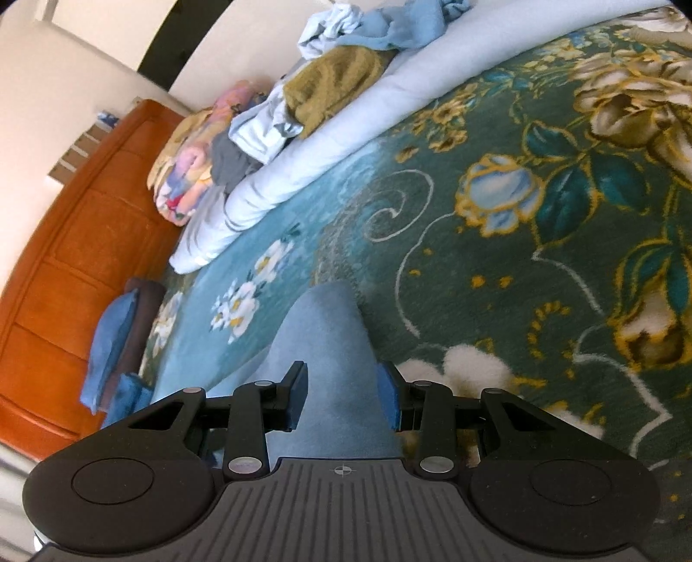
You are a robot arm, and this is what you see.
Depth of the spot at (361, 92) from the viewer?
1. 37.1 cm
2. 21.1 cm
1
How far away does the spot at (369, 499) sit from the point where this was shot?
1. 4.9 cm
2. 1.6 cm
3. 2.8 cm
1
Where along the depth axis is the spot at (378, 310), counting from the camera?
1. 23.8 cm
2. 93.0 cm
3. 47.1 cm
1
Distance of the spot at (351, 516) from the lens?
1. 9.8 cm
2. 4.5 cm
2
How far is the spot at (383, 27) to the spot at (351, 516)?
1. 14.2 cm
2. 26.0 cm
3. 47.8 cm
3
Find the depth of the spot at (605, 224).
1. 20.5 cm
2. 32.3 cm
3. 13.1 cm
3
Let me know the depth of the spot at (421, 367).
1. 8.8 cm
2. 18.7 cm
2
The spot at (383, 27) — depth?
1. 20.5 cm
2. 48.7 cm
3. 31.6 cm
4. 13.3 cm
3
